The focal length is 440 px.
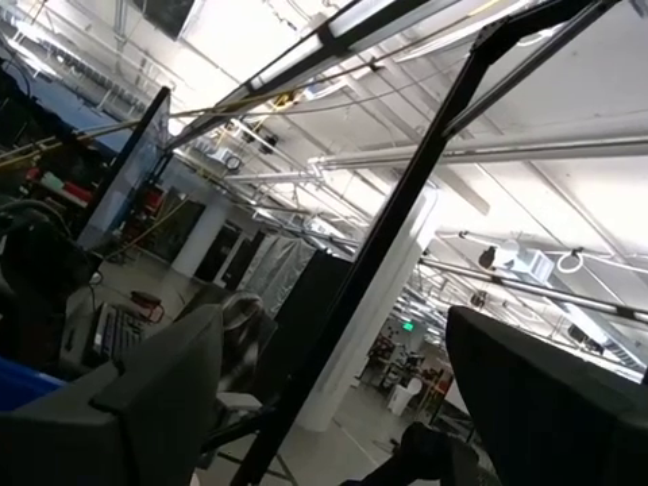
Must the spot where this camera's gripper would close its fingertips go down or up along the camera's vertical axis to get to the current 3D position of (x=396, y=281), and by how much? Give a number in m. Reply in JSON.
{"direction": "down", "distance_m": 0.342}

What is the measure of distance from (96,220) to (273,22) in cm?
250.7

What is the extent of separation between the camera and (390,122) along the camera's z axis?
3.796m

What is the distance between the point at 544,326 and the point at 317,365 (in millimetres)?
5339

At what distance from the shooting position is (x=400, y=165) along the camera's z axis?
13.141 feet

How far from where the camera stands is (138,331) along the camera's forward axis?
3.800 ft

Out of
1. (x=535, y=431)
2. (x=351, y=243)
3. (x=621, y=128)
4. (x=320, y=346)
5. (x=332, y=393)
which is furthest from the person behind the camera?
(x=351, y=243)

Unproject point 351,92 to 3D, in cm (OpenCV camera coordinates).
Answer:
(22.9, -127.9, 374.4)

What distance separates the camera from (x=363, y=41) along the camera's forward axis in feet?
6.032

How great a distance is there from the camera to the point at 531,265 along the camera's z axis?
14.953 ft

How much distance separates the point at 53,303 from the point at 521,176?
3836mm

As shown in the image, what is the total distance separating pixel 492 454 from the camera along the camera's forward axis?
0.088 meters

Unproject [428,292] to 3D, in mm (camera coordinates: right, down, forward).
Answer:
(1311, 622, 5612)

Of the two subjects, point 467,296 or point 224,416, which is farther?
point 467,296

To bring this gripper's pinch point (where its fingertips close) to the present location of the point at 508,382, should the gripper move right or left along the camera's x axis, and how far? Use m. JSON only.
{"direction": "right", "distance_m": 0.031}

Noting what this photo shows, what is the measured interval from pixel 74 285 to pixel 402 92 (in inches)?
128.14

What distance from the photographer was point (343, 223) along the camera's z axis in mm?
5397

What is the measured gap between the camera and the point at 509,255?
4.713 m

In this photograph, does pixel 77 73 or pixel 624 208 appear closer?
pixel 624 208

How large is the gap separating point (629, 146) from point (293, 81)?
6.142 feet

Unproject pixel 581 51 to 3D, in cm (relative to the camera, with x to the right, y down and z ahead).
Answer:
(135.7, -101.2, 239.2)

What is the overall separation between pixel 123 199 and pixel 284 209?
4.319 m

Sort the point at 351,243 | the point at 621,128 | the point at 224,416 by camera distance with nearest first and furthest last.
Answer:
the point at 224,416
the point at 621,128
the point at 351,243

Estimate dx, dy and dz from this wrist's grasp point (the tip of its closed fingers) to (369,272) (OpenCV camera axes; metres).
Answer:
(0.071, 0.028, 0.628)

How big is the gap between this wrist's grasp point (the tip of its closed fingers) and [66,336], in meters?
1.029

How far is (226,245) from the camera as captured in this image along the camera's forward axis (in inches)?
203.02

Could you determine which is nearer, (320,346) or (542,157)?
(320,346)
